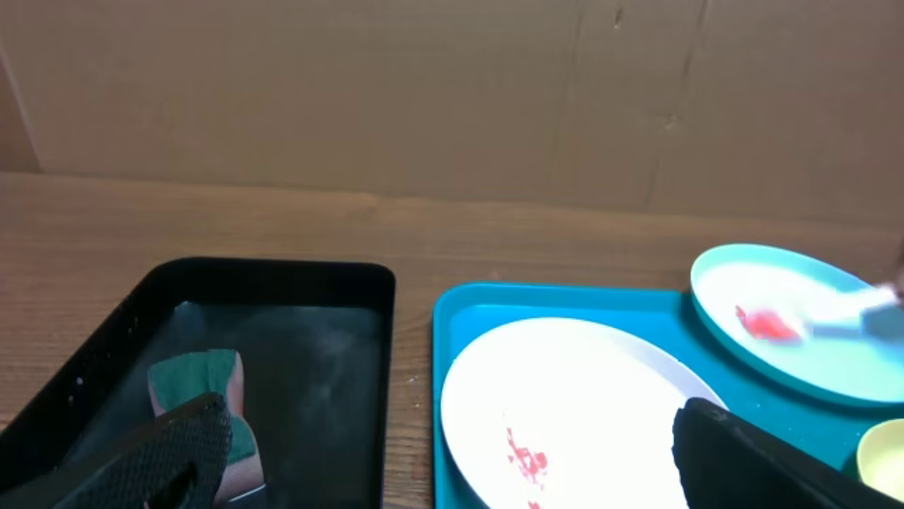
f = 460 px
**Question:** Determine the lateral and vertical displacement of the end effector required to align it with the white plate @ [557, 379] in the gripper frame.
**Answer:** right: 0.073 m, down: 0.152 m

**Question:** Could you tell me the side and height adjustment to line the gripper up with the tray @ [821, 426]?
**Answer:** right: 0.256 m, down: 0.174 m

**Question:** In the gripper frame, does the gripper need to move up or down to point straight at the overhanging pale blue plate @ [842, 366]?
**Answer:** down

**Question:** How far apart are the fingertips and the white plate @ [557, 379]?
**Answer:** ~0.250 m

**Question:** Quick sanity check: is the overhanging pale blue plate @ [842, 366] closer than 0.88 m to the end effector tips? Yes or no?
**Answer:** yes

